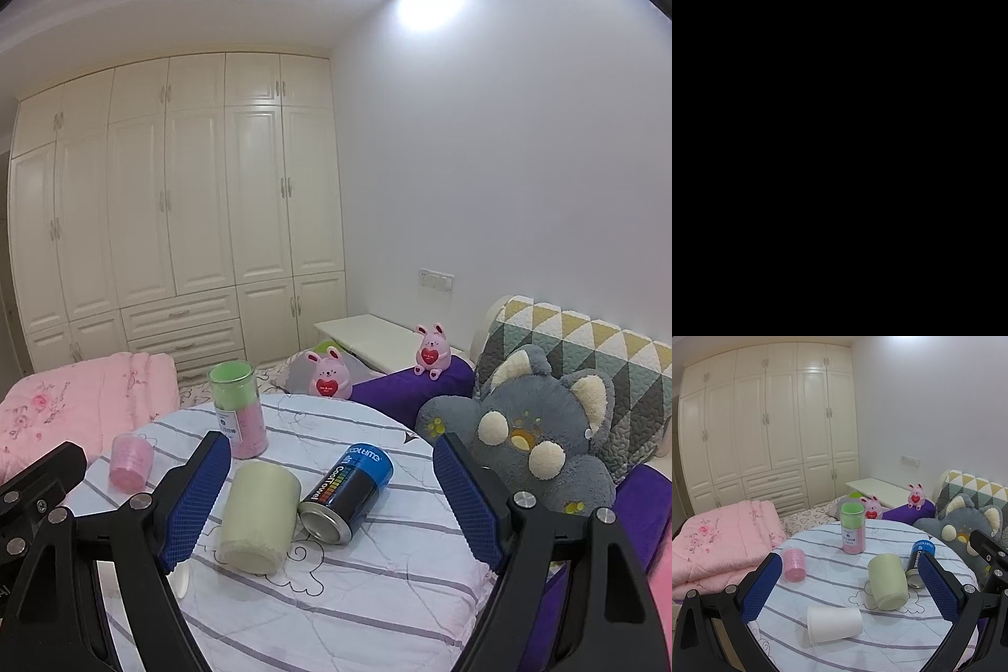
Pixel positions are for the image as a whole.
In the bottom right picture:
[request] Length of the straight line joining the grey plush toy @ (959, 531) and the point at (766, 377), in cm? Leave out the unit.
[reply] 233.9
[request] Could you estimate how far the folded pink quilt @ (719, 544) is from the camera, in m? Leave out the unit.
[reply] 0.749
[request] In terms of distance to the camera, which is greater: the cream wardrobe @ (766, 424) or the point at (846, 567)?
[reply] cream wardrobe @ (766, 424)
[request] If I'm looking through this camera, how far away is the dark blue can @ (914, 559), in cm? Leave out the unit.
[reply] 31.5
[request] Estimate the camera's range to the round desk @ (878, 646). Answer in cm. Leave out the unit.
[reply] 19.2
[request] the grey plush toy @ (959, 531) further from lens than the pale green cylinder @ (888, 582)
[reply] yep
